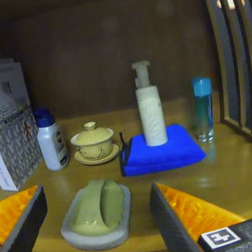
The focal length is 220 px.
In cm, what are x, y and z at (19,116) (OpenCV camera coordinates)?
(-20.8, -1.7, 39.6)

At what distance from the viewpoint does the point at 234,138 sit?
0.424 meters

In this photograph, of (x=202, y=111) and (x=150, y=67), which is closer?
(x=202, y=111)

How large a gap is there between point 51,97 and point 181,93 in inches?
12.11

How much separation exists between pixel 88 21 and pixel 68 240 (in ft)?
1.550

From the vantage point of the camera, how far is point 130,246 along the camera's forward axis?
0.708 ft

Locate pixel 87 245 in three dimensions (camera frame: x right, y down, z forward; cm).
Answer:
(-3.5, 15.2, 20.4)

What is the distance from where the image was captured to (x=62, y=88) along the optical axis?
49.0 cm

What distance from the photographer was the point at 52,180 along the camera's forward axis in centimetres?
38.4

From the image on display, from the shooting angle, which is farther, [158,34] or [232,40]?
[158,34]

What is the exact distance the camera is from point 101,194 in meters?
0.248

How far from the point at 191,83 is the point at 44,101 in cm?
35.3

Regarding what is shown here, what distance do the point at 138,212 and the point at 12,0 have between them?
1.429ft

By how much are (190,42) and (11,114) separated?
0.420 meters

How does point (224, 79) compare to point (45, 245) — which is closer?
point (45, 245)

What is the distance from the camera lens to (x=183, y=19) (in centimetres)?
43.4

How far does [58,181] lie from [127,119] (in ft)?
0.764

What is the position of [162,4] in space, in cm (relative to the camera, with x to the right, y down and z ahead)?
(9.3, -30.7, 42.0)

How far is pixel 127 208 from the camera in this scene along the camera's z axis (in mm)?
263

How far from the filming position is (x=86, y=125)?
16.96 inches

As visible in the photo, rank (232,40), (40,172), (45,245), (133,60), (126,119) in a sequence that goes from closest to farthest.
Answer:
(45,245) < (232,40) < (40,172) < (133,60) < (126,119)

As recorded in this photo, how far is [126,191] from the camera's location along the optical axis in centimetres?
29.8

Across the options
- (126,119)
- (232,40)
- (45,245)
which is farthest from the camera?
(126,119)
